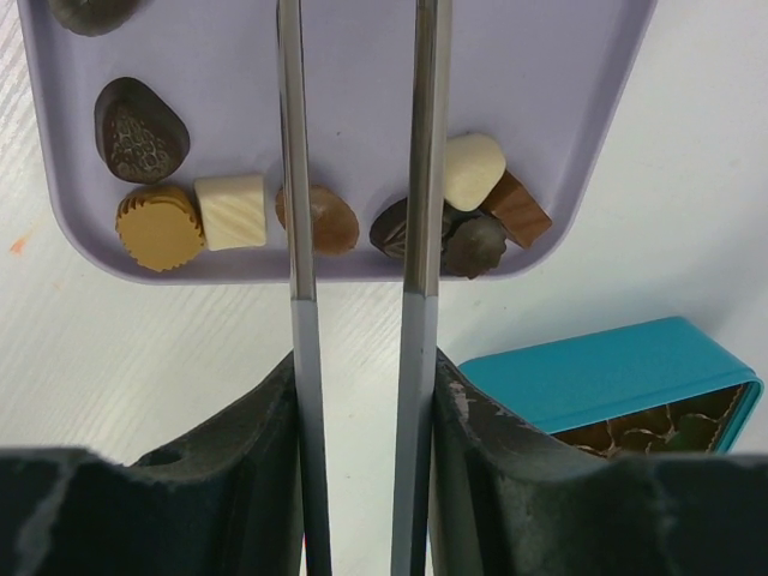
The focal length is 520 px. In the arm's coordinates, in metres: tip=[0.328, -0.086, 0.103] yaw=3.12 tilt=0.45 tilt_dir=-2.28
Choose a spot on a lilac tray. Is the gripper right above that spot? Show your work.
Lilac tray: at (217, 72)
Spot straight below the gripper: (314, 248)
Error right in the picture ≈ -0.026 m
Error up in the picture ≈ 0.065 m
Picture right, in the arm's axes = (cos(yaw), sin(yaw)) = (cos(3.12), sin(3.12)) = (-1.000, 0.022)
Picture up, in the arm's axes = (-sin(yaw), cos(yaw)) = (-0.022, -1.000)
Move = error right × picture right + error up × picture up = -0.026 × (-1.000, 0.022) + 0.065 × (-0.022, -1.000) = (0.025, -0.066) m
New position = tip + move = (0.328, -0.086) + (0.025, -0.066) = (0.353, -0.152) m
Distance to move = √(0.025² + (-0.066)²) = 0.071 m
Lined up (within 0.02 m)? 0.071 ≥ 0.02, so no
